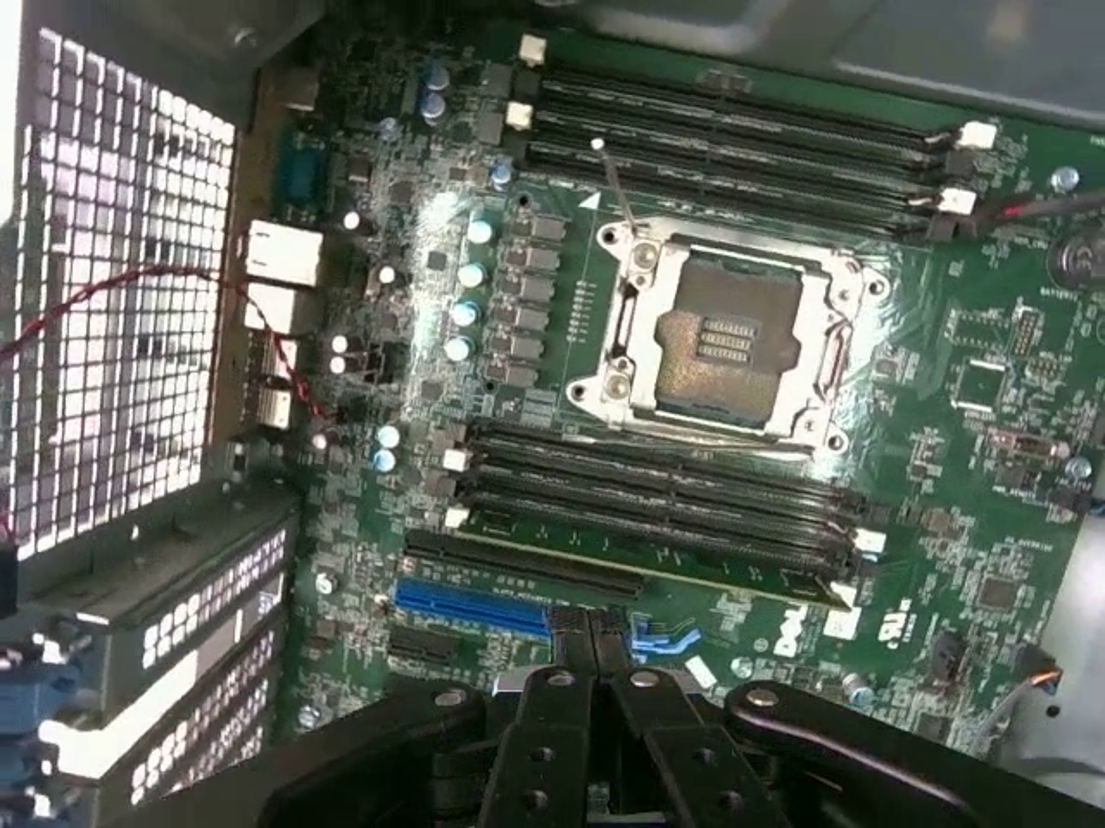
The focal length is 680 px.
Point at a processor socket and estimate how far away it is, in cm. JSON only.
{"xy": [731, 323], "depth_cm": 24.4}
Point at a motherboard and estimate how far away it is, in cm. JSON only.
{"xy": [703, 345], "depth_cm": 24.6}
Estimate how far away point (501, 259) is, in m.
0.244
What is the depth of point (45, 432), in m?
0.153
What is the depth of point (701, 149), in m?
0.233
